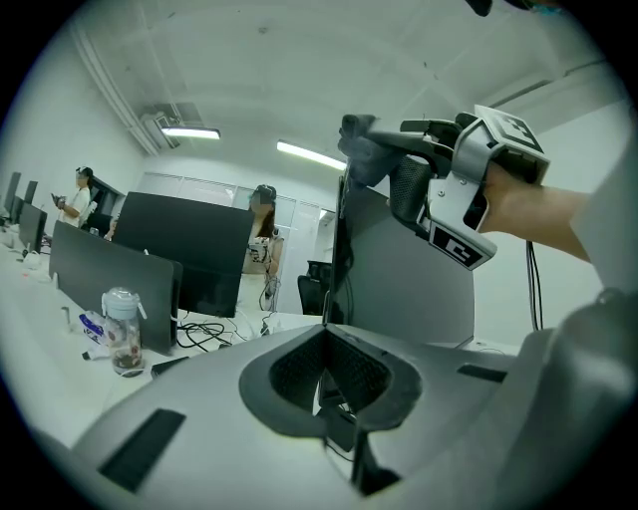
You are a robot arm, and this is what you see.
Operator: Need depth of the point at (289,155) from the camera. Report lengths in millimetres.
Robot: around 2814 millimetres
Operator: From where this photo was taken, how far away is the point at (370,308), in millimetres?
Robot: around 216 millimetres
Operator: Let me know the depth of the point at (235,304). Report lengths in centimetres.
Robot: around 43.3 centimetres
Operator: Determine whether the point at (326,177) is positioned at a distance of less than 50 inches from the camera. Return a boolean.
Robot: false
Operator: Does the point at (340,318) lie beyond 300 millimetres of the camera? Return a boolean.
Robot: false
